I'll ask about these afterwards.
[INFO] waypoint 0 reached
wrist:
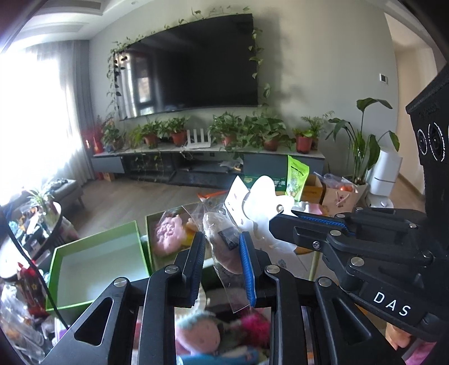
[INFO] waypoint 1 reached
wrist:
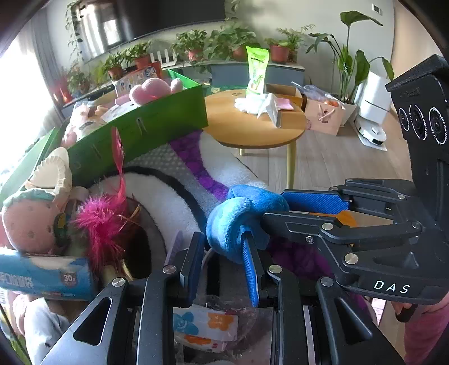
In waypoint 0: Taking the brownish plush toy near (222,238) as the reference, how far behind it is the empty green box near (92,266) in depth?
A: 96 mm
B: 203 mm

B

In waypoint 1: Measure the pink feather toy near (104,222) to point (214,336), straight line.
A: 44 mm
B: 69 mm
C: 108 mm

C

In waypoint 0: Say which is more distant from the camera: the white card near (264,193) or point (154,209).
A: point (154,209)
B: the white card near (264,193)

A

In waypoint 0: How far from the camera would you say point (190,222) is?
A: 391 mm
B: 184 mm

A

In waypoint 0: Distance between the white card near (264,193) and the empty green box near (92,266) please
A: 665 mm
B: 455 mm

B

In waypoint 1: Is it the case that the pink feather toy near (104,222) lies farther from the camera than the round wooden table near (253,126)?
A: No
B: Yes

A

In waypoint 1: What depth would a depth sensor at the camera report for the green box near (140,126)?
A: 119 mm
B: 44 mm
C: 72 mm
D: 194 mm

D

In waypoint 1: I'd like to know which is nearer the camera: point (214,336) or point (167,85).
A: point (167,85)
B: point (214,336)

B

